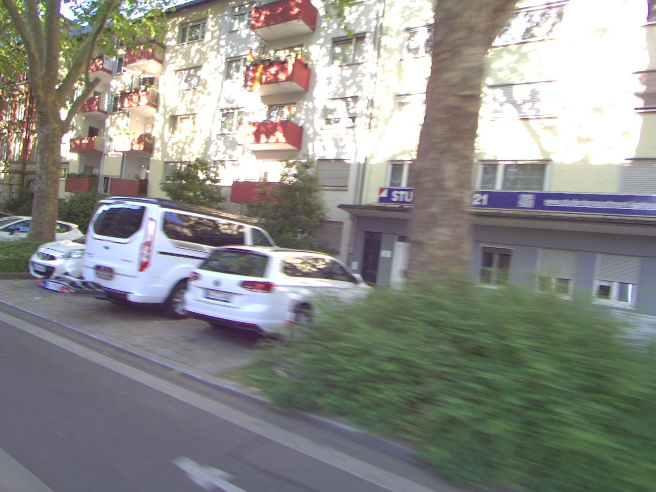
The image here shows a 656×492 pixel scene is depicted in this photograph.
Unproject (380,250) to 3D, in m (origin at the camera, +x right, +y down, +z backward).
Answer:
(2.23, 0.18, -17.65)

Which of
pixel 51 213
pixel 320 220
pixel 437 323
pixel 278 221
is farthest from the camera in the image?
pixel 320 220

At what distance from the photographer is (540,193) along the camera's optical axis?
13432 mm

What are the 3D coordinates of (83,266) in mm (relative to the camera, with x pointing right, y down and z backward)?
(-4527, 376, -7520)

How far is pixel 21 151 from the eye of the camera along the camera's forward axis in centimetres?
3472

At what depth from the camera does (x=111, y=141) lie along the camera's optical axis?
95.8ft

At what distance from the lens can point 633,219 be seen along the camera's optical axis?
530 inches

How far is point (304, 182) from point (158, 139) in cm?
1294

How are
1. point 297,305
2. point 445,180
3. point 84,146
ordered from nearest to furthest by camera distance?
point 297,305 < point 445,180 < point 84,146

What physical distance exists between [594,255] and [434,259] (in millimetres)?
11067

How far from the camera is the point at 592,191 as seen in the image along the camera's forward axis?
1410 cm

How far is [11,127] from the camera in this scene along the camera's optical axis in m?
35.9

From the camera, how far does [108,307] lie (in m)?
7.60

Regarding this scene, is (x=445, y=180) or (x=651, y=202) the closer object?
(x=445, y=180)

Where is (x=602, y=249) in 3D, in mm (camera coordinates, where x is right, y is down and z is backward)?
(8938, 127, -13580)

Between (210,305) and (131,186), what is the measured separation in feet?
75.4

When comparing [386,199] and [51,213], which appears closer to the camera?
[51,213]

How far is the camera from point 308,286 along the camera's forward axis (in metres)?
5.57

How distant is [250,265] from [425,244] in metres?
2.49

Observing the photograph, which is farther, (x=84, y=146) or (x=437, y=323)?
(x=84, y=146)

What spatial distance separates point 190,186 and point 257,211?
11.5 ft

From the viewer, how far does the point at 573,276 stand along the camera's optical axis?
1405 cm

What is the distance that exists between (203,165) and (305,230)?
7.77m
